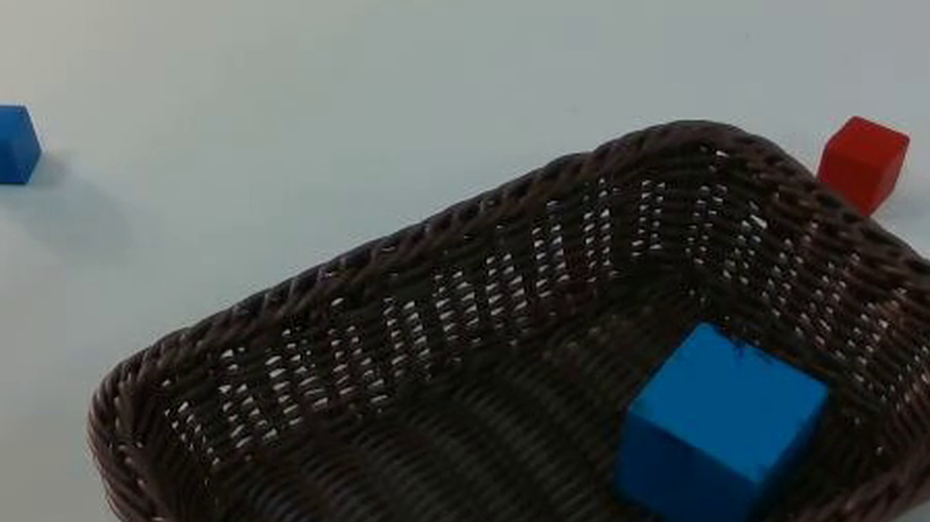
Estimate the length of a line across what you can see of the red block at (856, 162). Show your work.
Real size ≈ 3.7 cm
Endpoints: (823, 150), (898, 179)
Size in pixels = √((898 - 823)² + (179 - 150)²) = 80 px
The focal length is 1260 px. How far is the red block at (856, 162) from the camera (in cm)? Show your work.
Depth = focal length · real size / size in pixels = 1260 · 3.7 / 80 = 58.3 cm
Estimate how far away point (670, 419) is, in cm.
42.7
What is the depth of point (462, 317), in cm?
50.5
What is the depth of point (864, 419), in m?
0.489
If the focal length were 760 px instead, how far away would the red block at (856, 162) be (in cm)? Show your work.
Depth = focal length · real size / size in pixels = 760 · 3.7 / 80 = 35.1 cm
